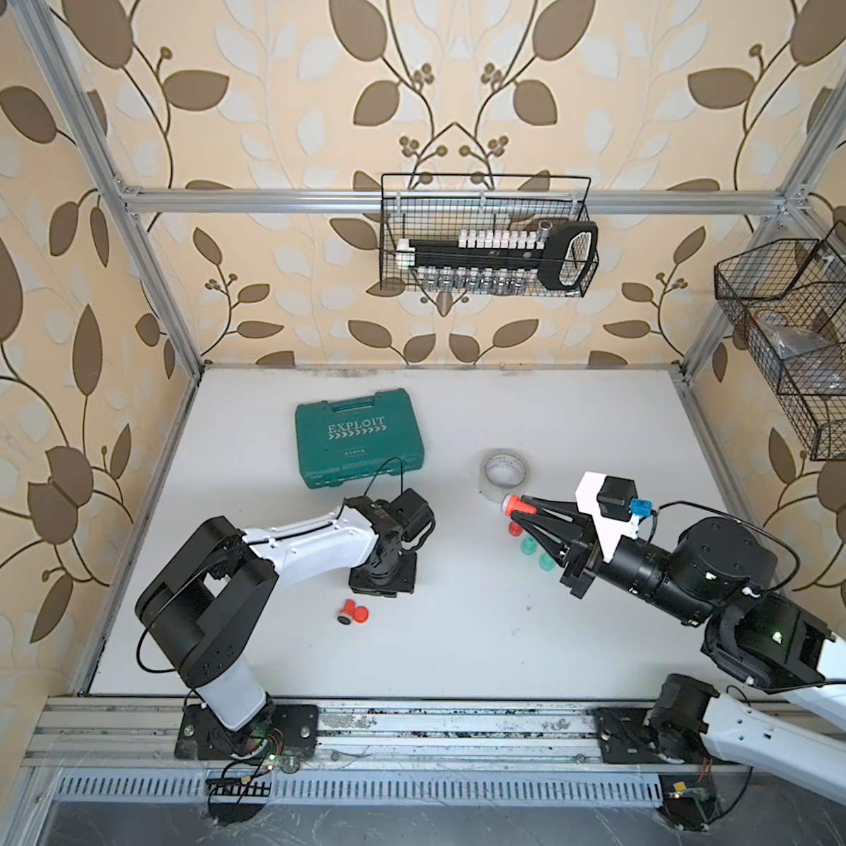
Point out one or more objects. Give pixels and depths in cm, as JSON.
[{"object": "red stamp tilted right", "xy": [345, 618], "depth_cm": 84.9}, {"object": "plastic bag in basket", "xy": [811, 363], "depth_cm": 71.5}, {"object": "aluminium cage frame", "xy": [803, 202], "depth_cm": 89.6}, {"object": "black white tool in basket", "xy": [562, 256], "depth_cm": 85.3}]
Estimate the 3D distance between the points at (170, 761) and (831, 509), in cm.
110.0
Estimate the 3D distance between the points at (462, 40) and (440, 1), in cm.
5.7
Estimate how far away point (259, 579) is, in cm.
46.2
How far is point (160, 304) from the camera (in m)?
1.109
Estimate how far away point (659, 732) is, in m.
0.663
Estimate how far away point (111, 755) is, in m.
0.742
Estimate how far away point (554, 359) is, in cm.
125.2
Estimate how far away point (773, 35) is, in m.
0.757
